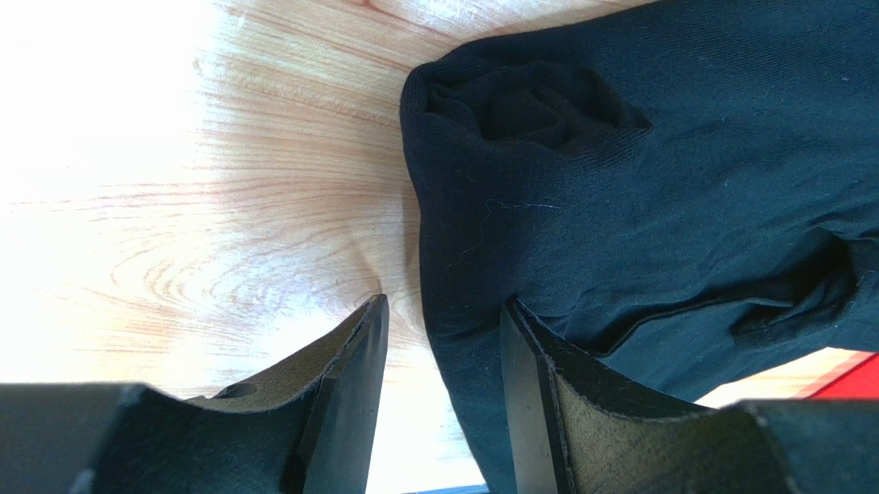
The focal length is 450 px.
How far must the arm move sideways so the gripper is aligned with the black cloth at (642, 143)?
Measured sideways from the fingers, the position of the black cloth at (642, 143) is 2.1 inches to the right.
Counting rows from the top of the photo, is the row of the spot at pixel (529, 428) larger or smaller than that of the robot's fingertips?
The row number is larger for the spot at pixel (529, 428).
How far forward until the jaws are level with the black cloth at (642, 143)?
The fingertips would draw even with the black cloth at (642, 143) after a forward move of 0.7 inches.
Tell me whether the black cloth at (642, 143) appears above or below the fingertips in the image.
In the image, the black cloth at (642, 143) is above the fingertips.
